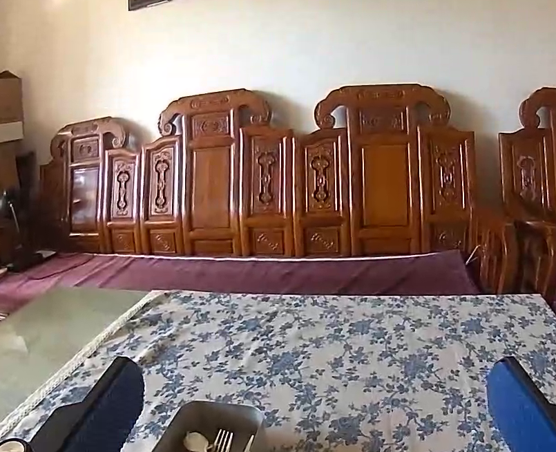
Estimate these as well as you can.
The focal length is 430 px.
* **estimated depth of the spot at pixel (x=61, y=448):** 0.070 m
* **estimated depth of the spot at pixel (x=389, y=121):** 1.564 m
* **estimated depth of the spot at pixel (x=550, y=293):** 0.936 m
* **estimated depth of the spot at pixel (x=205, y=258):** 1.724 m
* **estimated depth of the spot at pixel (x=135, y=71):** 1.856 m
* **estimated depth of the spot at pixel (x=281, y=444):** 0.532 m
